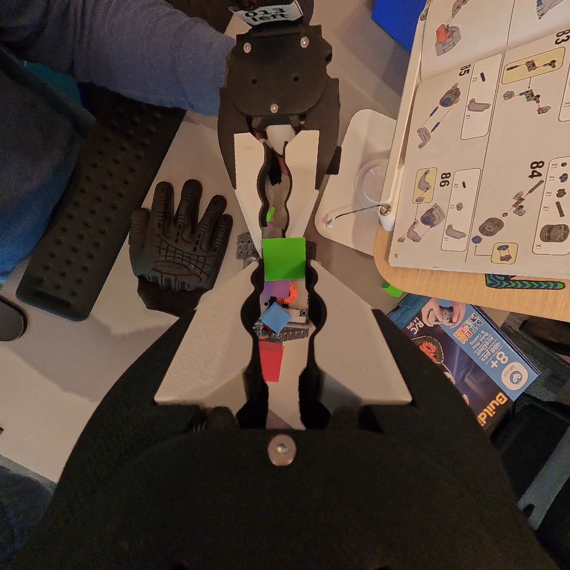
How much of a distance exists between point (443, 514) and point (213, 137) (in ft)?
1.55

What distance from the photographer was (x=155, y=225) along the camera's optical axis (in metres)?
0.36

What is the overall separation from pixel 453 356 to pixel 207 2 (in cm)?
66.3

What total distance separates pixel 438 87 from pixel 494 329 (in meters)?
0.36

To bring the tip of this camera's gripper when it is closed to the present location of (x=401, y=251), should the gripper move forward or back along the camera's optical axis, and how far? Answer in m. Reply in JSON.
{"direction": "forward", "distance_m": 0.084}

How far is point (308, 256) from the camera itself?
0.40 m

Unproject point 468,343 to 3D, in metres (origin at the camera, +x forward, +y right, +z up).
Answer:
(0.377, 0.290, -0.093)

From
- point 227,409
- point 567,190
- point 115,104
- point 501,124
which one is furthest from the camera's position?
point 115,104

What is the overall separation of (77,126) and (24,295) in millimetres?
273

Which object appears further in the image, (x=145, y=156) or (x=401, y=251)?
(x=145, y=156)

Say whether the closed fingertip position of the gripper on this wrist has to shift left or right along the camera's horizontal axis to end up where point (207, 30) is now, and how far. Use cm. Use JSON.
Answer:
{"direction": "left", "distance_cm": 7.9}

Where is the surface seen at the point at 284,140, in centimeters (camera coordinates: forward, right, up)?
(19.9, -0.1, 12.0)

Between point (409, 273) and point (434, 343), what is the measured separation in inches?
7.97

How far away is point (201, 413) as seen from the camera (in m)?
0.06

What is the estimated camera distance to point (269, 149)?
0.637 ft

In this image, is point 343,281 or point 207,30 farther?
point 343,281

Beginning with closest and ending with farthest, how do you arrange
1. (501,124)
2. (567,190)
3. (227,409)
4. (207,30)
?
(227,409) → (567,190) → (501,124) → (207,30)

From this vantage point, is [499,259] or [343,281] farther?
[343,281]

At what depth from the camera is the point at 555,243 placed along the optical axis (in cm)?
16.9

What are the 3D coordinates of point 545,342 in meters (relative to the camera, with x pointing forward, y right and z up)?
(1.565, 1.703, -0.374)

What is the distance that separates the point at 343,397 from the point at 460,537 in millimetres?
32

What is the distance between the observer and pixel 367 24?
39.8cm

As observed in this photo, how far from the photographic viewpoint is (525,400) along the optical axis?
1.09m

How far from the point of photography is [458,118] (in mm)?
209

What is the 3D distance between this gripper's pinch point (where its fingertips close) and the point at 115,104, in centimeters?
41.2

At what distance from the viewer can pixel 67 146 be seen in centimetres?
34.3

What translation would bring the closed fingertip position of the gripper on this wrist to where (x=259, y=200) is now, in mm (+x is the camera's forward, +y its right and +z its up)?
(42, -21, 54)
